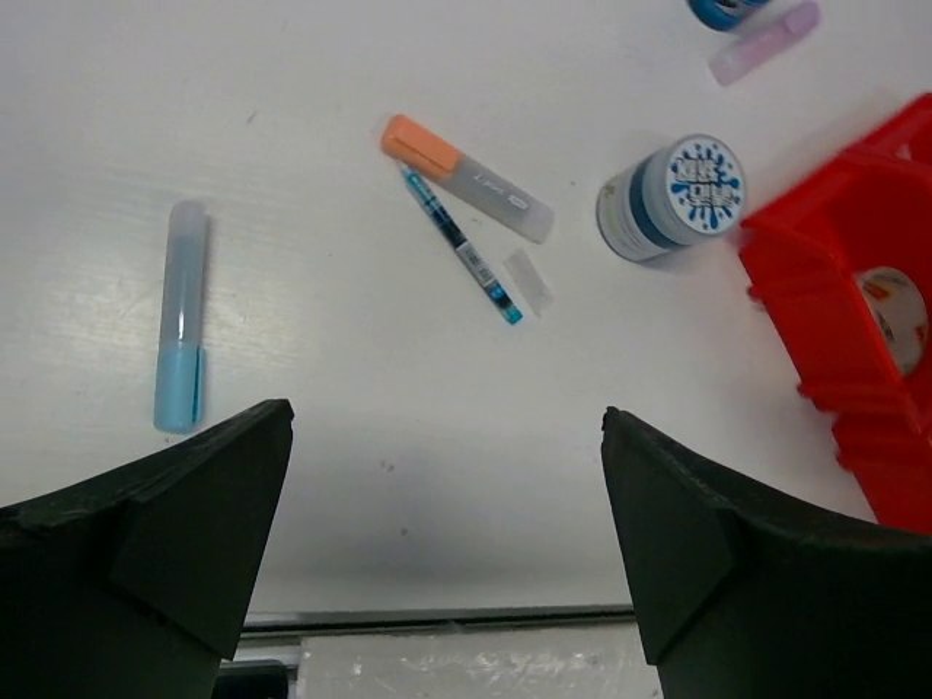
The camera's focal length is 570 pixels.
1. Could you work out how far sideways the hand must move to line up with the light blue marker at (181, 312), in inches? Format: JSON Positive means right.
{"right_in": -5}
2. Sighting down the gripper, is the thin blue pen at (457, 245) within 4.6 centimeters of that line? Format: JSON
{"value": false}
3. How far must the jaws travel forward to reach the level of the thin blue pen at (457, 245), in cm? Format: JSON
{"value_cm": 19}
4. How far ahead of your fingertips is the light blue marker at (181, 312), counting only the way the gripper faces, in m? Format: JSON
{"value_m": 0.12}
